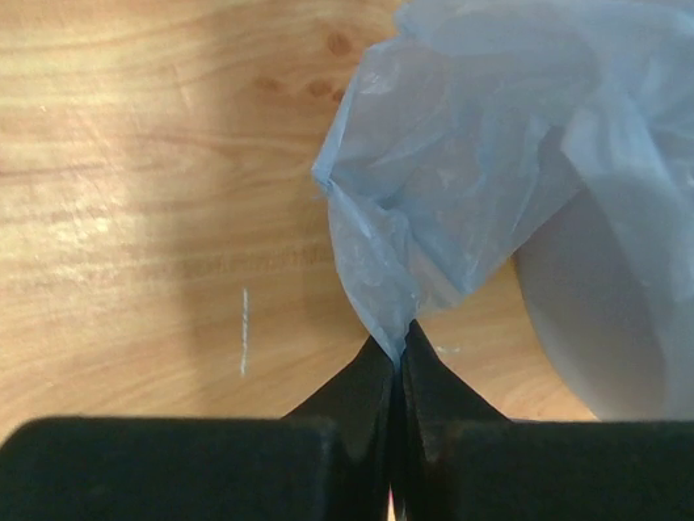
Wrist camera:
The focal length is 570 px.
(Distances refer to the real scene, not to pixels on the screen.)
Q: How far is the spot at [49, 40] located from the spot at [344, 61]? Reply in plain English.
A: approx 2.4 inches
Q: what is distance of the spot at [344, 61] to the camera
Reply in plain English.
A: Estimated at 5.2 inches.
Q: Distance to the spot at [655, 301] exceeds distance to the spot at [181, 189] by how much? Reply in plain English.
A: Estimated 1.4 inches.
